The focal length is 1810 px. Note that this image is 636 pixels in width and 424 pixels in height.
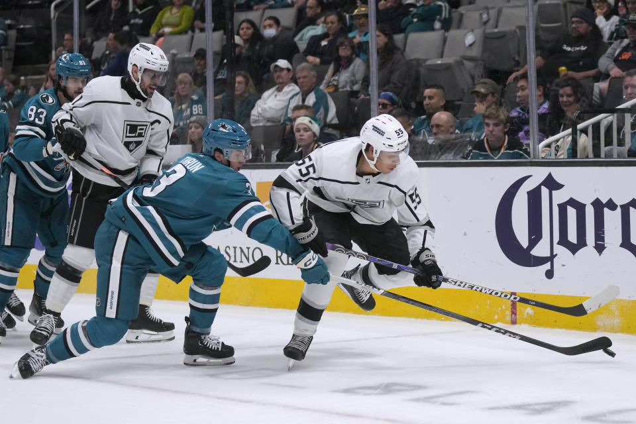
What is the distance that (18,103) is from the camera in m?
14.2

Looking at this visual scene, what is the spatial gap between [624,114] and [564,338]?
1.15 metres

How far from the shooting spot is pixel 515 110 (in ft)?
31.6

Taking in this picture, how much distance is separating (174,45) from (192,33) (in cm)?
23

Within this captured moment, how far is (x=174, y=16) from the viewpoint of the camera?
12.5m

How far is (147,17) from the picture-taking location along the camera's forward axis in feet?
43.0

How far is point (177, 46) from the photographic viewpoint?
41.0 feet

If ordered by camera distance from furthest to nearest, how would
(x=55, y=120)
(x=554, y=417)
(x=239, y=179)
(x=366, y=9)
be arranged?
1. (x=366, y=9)
2. (x=55, y=120)
3. (x=239, y=179)
4. (x=554, y=417)

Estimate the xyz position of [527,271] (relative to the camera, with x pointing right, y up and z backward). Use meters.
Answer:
(1.07, -0.30, -9.29)

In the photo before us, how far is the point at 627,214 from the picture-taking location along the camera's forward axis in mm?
8656

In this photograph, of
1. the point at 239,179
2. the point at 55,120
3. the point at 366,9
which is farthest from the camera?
the point at 366,9

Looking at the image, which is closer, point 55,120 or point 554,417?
point 554,417

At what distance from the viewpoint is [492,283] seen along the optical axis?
9539 mm

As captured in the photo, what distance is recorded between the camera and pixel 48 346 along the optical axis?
6801mm

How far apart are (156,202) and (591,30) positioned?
3288mm

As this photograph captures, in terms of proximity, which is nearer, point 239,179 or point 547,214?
point 239,179

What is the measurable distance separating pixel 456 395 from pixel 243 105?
5.87 m

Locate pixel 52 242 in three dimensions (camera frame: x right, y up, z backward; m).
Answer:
(-1.34, -0.15, -9.10)

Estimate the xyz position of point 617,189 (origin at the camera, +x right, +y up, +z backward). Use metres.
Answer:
(1.44, 0.11, -8.74)

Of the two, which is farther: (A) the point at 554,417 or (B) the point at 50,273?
(B) the point at 50,273

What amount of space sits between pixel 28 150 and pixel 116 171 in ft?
1.37

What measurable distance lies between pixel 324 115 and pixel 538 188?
226cm

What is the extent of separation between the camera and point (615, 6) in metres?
9.43
